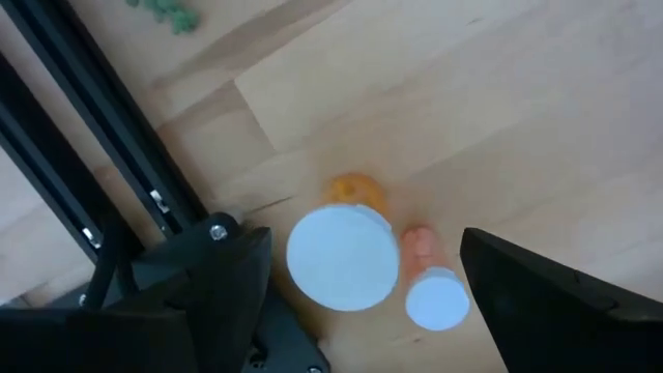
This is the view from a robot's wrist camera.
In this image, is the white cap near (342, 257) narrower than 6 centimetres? Yep
